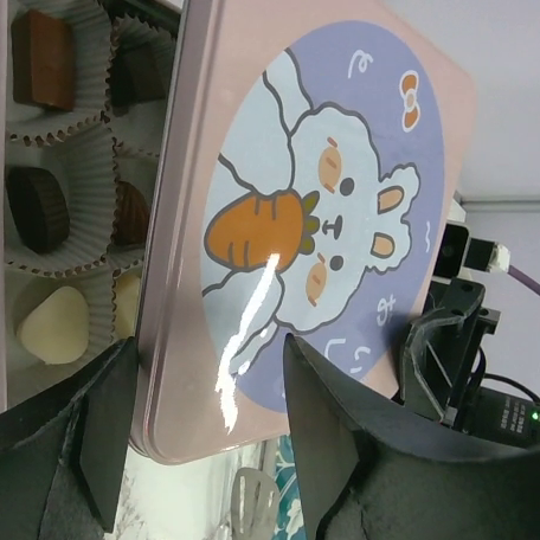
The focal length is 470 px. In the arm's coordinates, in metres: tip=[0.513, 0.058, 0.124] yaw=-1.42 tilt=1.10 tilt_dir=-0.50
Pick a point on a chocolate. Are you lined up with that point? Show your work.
Chocolate: at (36, 198)
Spot straight below the gripper: (194, 341)
Error right in the image ≈ -0.010 m
Error up in the image ≈ 0.051 m
Image right, in the arm's axes = (cos(yaw), sin(yaw)) = (cos(-1.42), sin(-1.42)) = (0.150, -0.989)
Image up, in the arm's axes = (-sin(yaw), cos(yaw)) = (0.989, 0.150)
Move = error right * image right + error up * image up = -0.010 * (0.150, -0.989) + 0.051 * (0.989, 0.150) = (0.049, 0.018) m
Goal = tip + move = (0.513, 0.058) + (0.049, 0.018) = (0.562, 0.076) m
Length of the move = sqrt(0.049^2 + 0.018^2) = 0.052 m
Lined up (within 0.02 m)? 0.052 >= 0.02, so no
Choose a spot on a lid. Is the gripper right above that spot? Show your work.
Lid: at (320, 121)
Spot straight below the gripper: (194, 341)
Error right in the image ≈ 0.046 m
Error up in the image ≈ 0.075 m
Image right, in the arm's axes = (cos(yaw), sin(yaw)) = (cos(-1.42), sin(-1.42)) = (0.150, -0.989)
Image up, in the arm's axes = (-sin(yaw), cos(yaw)) = (0.989, 0.150)
Move = error right * image right + error up * image up = 0.046 * (0.150, -0.989) + 0.075 * (0.989, 0.150) = (0.081, -0.034) m
Goal = tip + move = (0.513, 0.058) + (0.081, -0.034) = (0.594, 0.024) m
Length of the move = sqrt(0.081^2 + (-0.034)^2) = 0.088 m
Lined up (within 0.02 m)? 0.088 >= 0.02, so no
